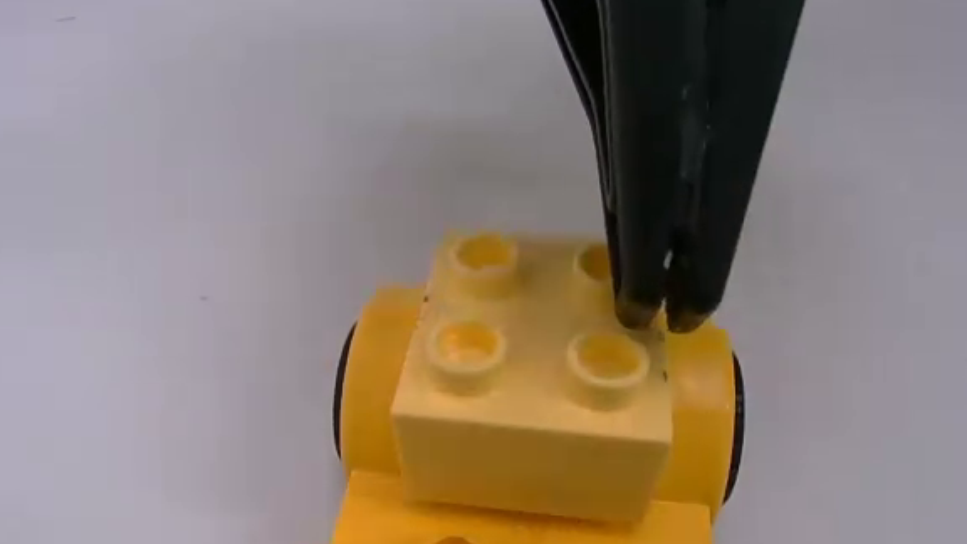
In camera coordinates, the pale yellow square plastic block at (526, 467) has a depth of 81 millimeters.
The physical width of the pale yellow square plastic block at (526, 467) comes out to 33 millimeters.
